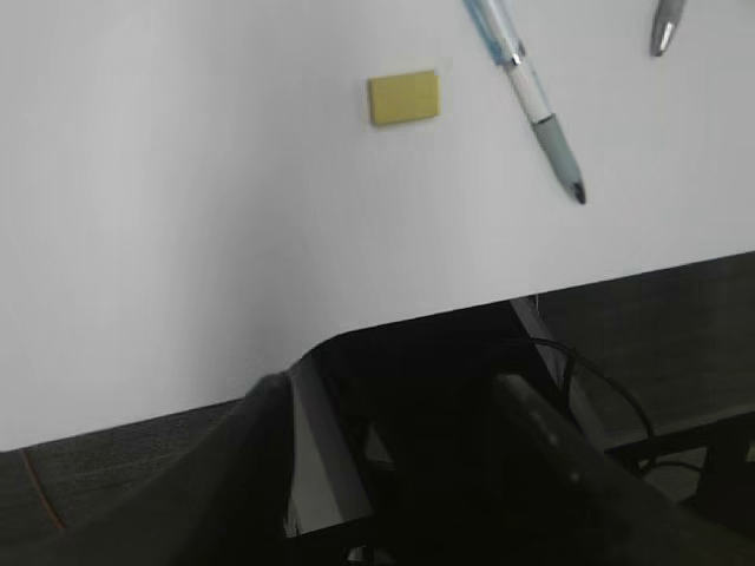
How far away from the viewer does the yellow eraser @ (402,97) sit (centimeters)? 26.6 centimeters.
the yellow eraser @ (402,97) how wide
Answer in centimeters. 2.0 centimeters.
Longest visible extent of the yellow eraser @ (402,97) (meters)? 0.032 meters.
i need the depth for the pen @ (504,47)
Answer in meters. 0.274 meters.
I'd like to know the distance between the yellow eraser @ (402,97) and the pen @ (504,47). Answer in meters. 0.055 meters.
